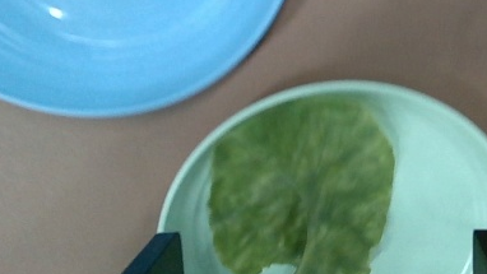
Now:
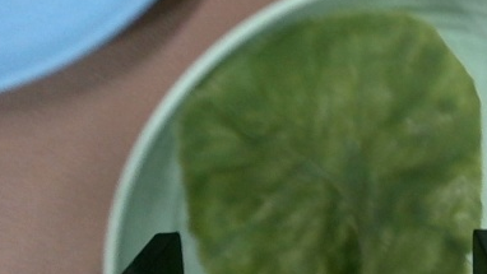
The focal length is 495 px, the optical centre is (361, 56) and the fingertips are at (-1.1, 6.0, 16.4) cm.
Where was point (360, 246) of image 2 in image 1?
[307, 231]
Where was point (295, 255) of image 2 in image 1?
[268, 229]
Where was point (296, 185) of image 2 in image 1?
[276, 189]
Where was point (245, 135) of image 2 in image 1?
[251, 156]
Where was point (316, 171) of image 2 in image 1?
[289, 182]
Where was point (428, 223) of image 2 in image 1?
[351, 225]
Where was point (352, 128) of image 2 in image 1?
[315, 161]
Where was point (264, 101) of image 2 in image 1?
[266, 140]
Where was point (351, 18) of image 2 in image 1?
[325, 101]
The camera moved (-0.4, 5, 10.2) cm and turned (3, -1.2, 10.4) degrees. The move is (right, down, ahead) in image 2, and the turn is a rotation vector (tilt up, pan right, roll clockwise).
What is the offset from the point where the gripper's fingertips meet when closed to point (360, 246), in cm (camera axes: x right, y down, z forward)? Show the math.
In image 1: (307, 231)
Lens distortion: small
With the camera's turn undone = (307, 231) rotated by (-3, 1.2, -10.4) degrees = (352, 266)
Shift in y = 266 - 246 = 20 px
Pixels from centre = 266 - 56 = 210 px
Depth = (focal length * move down - pixels from centre * move ahead) / shift = (495 * 5 - 210 * 10.2) / 20 = (2475 - 2142) / 20 = 333 / 20 = 16.6 cm
Right of the camera = (x - centre x) * depth / focal length = (360 - 361) * 16.6 / 495 = 0.0 cm
Down from the camera = (y - centre y) * depth / focal length = (246 - 56) * 16.6 / 495 = 6.4 cm
From the fingertips = (right, down, depth) - fingertips = (0.0, 6.4, 16.6) - (-1.1, 6.0, 16.4) = (1.1, 0.4, 0.2) cm
Would the fingertips close on that exact spot? maybe
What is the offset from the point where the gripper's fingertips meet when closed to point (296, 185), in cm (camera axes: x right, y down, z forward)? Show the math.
In image 1: (276, 189)
Lens distortion: small
With the camera's turn undone = (276, 189) rotated by (-3, 1.2, -10.4) degrees = (313, 229)
Shift in y = 229 - 185 = 44 px
Pixels from centre = 229 - 56 = 173 px
Depth = (focal length * move down - pixels from centre * move ahead) / shift = (495 * 5 - 173 * 10.2) / 44 = (2475 - 1764.6) / 44 = 710.4 / 44 = 16.1 cm
Right of the camera = (x - centre x) * depth / focal length = (296 - 361) * 16.1 / 495 = -2.1 cm
Down from the camera = (y - centre y) * depth / focal length = (185 - 56) * 16.1 / 495 = 4.2 cm
From the fingertips = (right, down, depth) - fingertips = (-2.1, 4.2, 16.1) - (-1.1, 6.0, 16.4) = (-1.0, -1.8, -0.3) cm
Would the fingertips close on that exact spot? maybe
